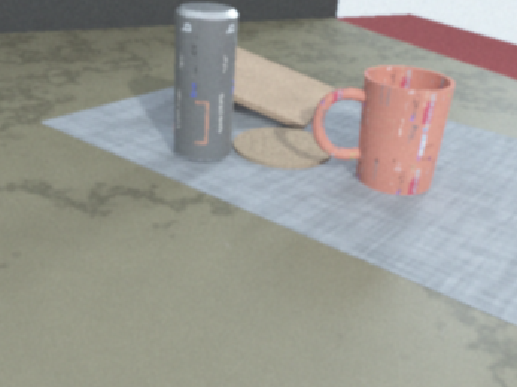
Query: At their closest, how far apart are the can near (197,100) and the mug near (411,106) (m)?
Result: 0.075
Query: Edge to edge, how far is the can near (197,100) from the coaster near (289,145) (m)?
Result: 0.005
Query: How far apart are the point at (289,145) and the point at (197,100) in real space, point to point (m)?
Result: 0.115
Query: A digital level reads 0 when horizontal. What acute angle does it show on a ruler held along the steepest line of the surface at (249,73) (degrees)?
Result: 13
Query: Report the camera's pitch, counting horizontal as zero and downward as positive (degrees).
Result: 26
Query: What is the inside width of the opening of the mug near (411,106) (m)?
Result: 0.069
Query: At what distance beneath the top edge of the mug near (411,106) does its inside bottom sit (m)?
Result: 0.086
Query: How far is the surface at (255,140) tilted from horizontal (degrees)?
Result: 0
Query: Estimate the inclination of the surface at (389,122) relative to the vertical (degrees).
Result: 3
